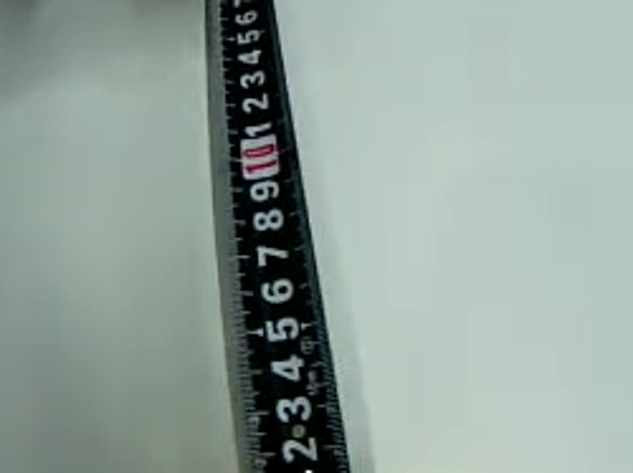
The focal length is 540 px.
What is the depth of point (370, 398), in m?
0.139
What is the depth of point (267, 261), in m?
0.137
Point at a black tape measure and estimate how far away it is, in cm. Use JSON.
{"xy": [287, 395], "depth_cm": 12.2}
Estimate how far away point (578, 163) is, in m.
0.165
